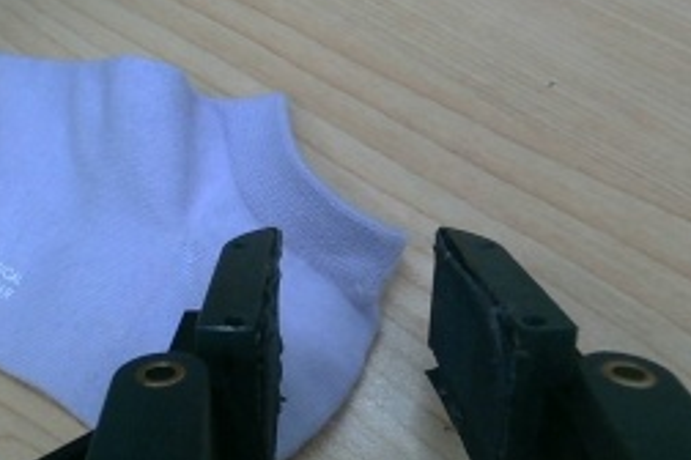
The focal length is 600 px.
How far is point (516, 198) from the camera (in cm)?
13.8
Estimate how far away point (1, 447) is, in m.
0.123
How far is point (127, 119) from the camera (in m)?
0.143
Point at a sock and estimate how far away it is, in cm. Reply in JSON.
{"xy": [23, 193], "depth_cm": 15.0}
